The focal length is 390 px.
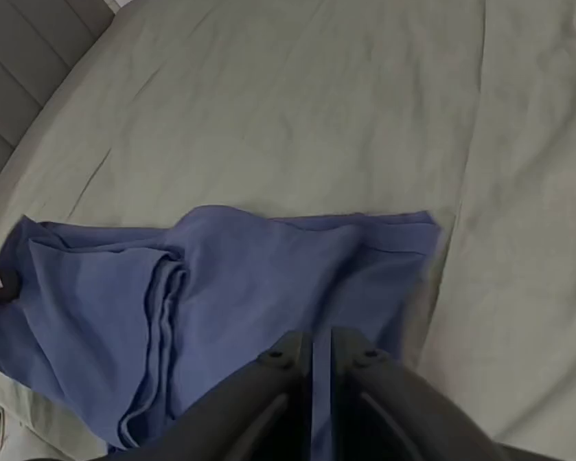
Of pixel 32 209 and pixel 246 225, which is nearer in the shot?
pixel 246 225

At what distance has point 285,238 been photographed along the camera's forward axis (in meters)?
0.264

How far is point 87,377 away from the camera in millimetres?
268

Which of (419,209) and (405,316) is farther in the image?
(419,209)

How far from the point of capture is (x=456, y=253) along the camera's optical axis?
8.92 inches

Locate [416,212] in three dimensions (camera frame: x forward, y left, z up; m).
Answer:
(0.252, -0.086, 0.011)

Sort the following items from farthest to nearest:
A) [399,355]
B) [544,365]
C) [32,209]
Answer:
[32,209] → [399,355] → [544,365]

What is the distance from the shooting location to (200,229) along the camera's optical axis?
295mm

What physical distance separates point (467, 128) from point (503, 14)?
15.7cm

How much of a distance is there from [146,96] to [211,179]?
27.7 centimetres

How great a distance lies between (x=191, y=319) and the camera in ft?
0.861

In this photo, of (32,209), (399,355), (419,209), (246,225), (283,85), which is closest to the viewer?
(399,355)

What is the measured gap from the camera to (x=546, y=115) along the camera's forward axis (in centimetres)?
23.5

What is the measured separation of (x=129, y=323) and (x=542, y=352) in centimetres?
27.4

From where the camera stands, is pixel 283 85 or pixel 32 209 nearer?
pixel 283 85

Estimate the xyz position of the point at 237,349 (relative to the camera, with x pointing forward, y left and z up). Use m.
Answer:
(0.236, 0.031, -0.074)

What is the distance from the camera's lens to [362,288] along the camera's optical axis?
0.753ft

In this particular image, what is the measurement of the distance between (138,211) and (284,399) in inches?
14.39

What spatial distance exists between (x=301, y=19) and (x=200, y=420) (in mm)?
500

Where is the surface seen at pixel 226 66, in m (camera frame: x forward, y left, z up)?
(0.479, 0.084, 0.213)

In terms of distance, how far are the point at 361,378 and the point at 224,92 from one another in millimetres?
425

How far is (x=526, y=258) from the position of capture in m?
0.203

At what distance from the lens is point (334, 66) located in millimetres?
373
